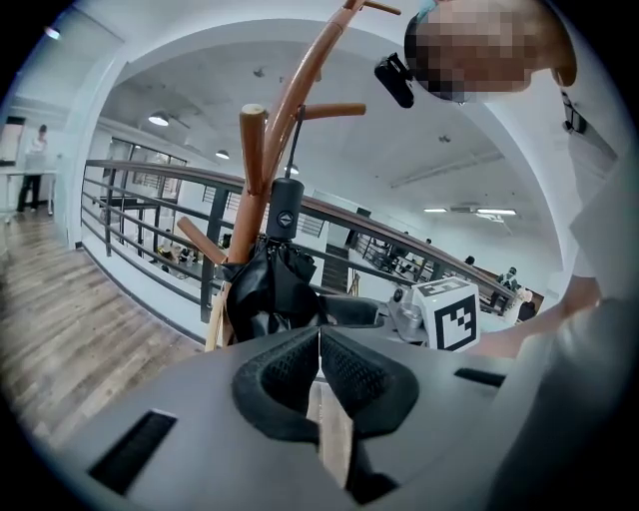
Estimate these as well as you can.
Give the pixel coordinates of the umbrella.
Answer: column 276, row 288
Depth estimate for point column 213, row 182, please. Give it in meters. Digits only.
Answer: 0.629
